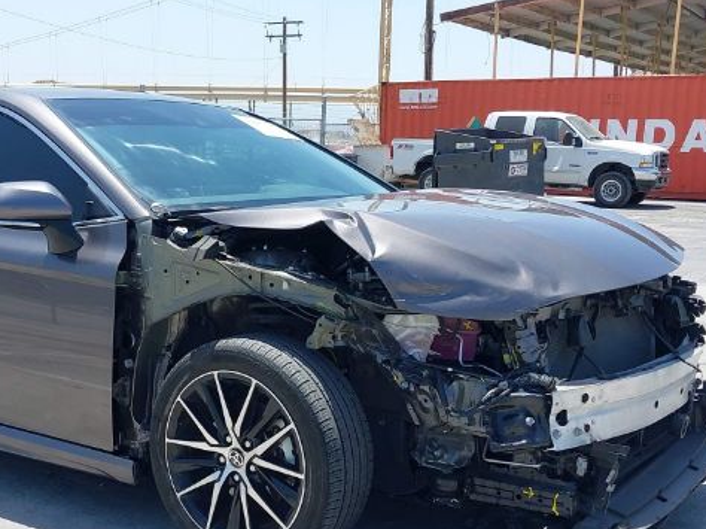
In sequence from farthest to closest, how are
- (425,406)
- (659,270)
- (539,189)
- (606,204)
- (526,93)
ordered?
(526,93), (606,204), (539,189), (659,270), (425,406)

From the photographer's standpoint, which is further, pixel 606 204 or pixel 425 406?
pixel 606 204

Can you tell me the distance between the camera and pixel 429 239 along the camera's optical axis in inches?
136

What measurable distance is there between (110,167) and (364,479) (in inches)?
61.3

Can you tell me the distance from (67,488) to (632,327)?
2458 mm

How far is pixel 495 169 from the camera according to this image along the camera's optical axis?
11.7 m

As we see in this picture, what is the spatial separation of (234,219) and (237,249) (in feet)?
0.35

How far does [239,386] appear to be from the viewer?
3.47 meters

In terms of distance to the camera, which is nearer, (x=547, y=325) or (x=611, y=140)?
(x=547, y=325)

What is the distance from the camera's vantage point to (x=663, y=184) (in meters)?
22.0

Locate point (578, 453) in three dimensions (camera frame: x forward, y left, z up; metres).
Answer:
(3.30, -0.72, -0.61)

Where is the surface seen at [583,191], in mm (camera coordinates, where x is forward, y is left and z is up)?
(23698, -5150, 1618)

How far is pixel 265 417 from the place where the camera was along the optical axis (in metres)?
3.39

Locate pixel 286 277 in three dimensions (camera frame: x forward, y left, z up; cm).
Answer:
(343, 22, -5)

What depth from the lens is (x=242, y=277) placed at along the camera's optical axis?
138 inches

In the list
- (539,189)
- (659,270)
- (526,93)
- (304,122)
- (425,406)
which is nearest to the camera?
(425,406)

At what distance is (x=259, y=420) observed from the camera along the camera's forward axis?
11.2ft

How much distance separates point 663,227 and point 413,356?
49.4 feet

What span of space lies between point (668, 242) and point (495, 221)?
1010 mm

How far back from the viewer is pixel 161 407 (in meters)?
3.61

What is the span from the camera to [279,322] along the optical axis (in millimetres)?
3640

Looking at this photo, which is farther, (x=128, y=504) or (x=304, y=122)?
(x=304, y=122)

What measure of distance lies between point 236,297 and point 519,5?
27.9 metres
